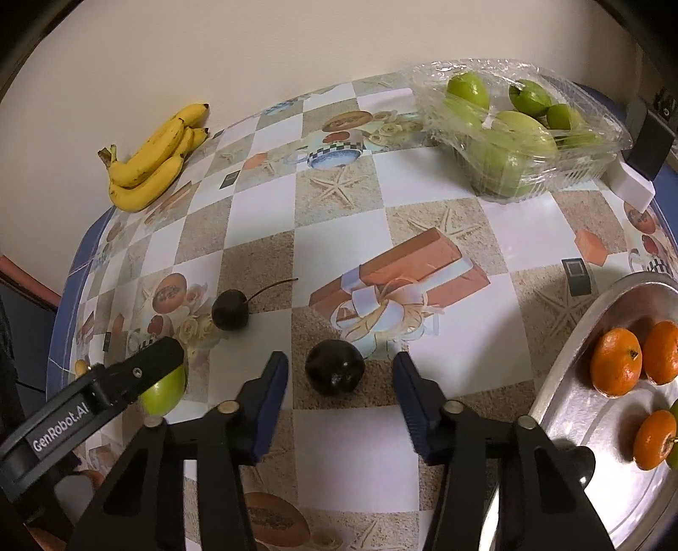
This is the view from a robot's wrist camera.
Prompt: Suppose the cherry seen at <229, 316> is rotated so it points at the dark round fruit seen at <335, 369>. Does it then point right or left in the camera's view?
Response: right

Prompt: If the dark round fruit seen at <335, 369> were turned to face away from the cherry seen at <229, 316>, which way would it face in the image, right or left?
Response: right

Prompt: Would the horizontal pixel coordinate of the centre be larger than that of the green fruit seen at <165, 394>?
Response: yes

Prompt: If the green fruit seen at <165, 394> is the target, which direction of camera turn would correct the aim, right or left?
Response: left

